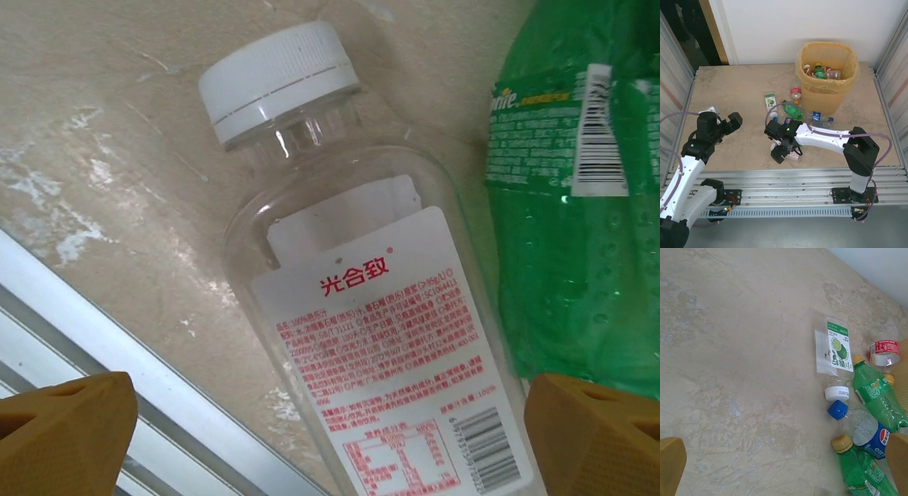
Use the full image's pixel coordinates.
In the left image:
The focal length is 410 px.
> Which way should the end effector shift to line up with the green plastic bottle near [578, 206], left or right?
Right
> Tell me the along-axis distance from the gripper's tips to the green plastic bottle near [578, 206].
2.8 centimeters
